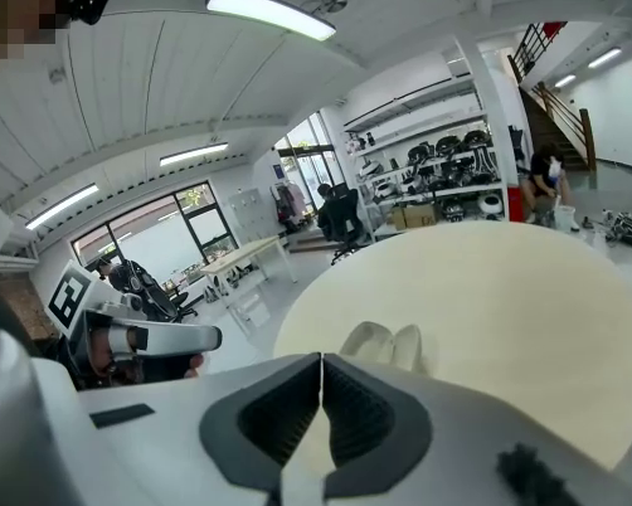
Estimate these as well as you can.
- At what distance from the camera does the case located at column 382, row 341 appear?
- Around 34 centimeters.
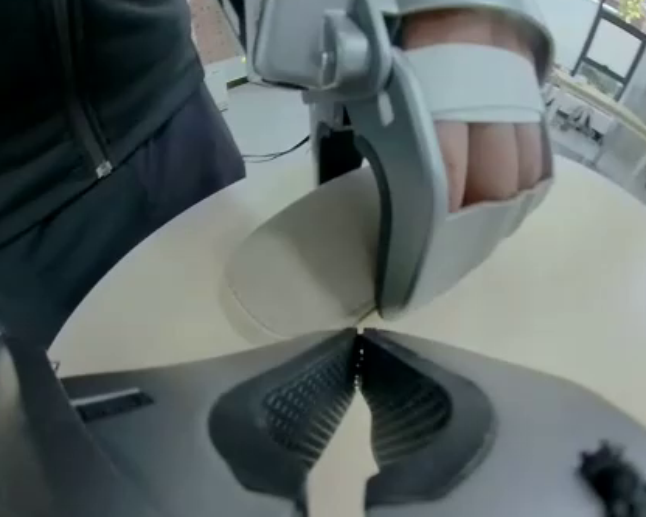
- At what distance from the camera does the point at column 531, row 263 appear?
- Around 16 centimeters.
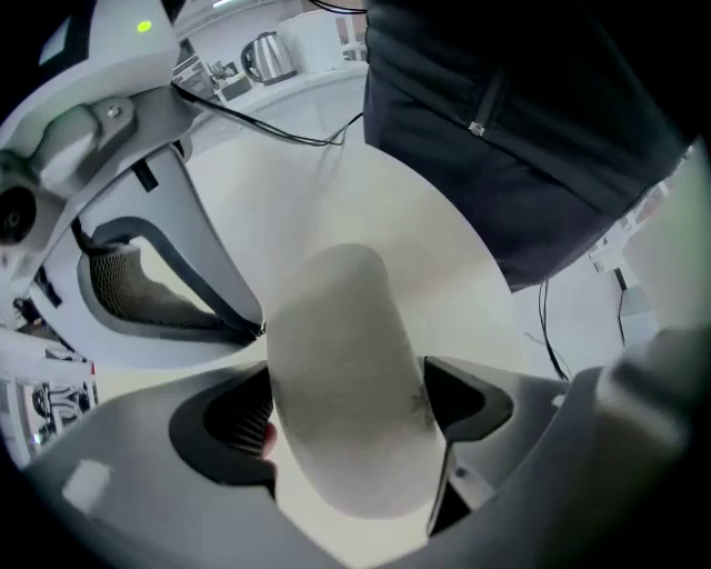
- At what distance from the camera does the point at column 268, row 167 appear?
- Around 18 centimeters.
